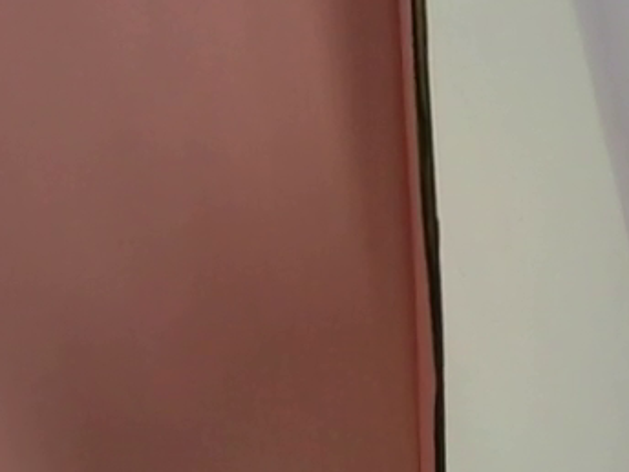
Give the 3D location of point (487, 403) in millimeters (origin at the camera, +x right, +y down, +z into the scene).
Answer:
(78, 76, 312)

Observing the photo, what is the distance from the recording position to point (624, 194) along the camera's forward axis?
465 mm

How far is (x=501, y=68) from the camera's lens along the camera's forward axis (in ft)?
1.16

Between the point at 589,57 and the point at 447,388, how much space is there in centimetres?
26.0

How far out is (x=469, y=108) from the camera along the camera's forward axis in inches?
12.78

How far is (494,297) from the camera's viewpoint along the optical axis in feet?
1.07

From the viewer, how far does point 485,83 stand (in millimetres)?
339

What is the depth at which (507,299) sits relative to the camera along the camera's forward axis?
1.096ft

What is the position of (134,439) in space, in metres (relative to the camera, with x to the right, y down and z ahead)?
(-0.039, 0.045, 0.159)

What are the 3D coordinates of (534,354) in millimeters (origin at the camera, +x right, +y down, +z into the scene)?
(112, 60, 350)

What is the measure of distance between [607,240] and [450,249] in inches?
7.26

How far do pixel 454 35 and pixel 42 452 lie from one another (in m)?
0.24

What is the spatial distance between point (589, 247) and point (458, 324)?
15.7cm

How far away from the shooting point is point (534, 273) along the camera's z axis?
14.09 inches

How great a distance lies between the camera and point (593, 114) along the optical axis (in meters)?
0.44

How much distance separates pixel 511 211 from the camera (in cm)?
34.6
